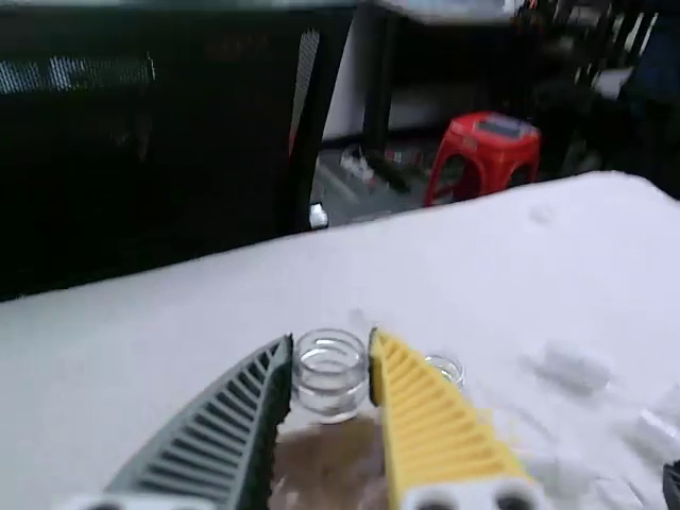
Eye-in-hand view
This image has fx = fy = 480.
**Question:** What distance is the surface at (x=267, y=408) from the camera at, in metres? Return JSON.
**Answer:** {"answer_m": 0.101}

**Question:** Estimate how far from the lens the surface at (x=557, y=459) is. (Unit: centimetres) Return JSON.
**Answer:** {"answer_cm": 26.7}

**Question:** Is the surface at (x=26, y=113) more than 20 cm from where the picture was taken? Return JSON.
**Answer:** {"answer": true}

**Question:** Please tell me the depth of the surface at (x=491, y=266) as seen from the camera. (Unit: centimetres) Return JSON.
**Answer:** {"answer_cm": 43.2}

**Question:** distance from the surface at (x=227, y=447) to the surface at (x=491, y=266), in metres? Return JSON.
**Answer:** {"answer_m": 0.379}

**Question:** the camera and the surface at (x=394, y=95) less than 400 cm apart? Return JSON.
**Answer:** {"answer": true}

